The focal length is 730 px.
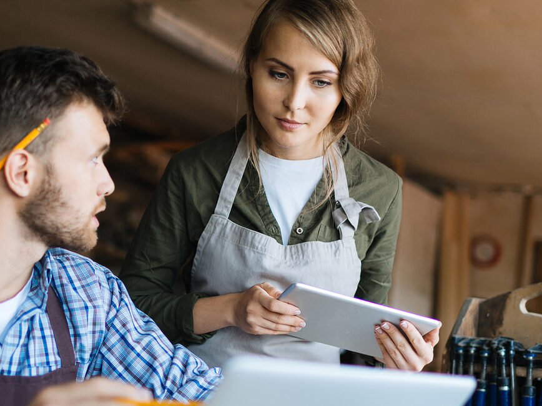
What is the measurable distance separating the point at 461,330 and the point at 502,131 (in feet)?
12.6

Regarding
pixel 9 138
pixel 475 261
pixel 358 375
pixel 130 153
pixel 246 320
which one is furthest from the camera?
pixel 475 261

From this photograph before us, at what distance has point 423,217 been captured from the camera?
767cm

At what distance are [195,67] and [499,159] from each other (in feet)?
10.5

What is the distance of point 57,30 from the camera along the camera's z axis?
181 inches

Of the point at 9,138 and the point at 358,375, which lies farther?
the point at 9,138

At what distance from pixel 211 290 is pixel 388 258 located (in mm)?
534

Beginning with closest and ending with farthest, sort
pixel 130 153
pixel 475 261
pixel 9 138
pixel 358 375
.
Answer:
pixel 358 375 → pixel 9 138 → pixel 130 153 → pixel 475 261

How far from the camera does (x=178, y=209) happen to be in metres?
2.01

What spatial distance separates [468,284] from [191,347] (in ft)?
23.1

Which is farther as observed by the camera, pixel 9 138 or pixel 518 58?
pixel 518 58

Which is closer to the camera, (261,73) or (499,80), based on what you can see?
(261,73)

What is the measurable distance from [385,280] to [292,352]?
37 centimetres

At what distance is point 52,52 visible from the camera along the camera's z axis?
141 centimetres

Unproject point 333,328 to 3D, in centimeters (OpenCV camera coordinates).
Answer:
(14, 29, 173)

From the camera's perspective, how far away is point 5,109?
133 cm

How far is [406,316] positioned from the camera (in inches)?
61.0

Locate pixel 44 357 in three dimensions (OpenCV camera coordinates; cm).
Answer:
(-44, 30, 138)

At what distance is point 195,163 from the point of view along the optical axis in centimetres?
203

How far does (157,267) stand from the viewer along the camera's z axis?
2.00m

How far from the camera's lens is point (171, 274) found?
6.70 ft

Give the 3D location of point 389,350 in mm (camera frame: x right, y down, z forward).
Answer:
(257, 323, 1642)

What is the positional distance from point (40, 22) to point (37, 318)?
3491 millimetres
